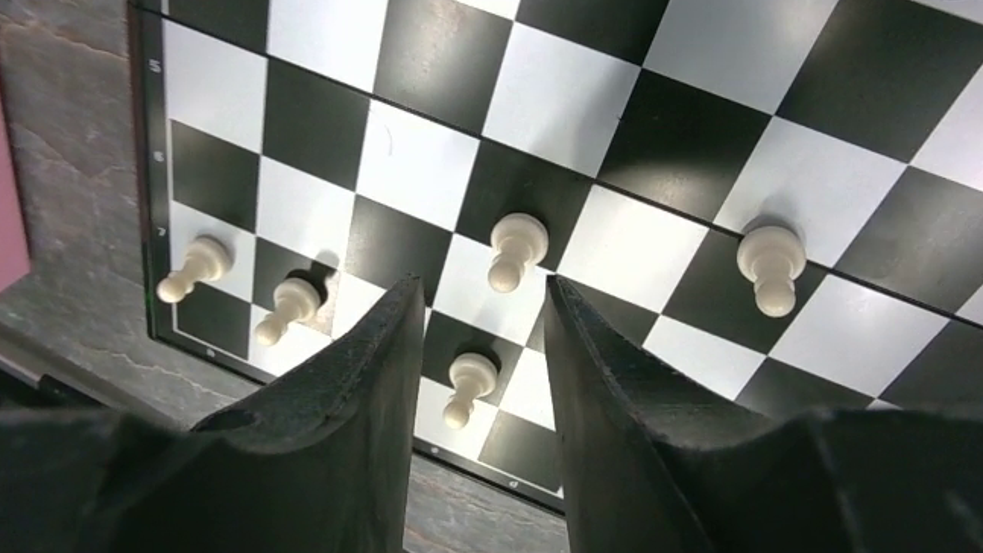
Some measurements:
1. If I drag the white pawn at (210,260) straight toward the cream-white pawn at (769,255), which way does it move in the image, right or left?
Right
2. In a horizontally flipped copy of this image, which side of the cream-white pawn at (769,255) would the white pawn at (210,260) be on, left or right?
Right
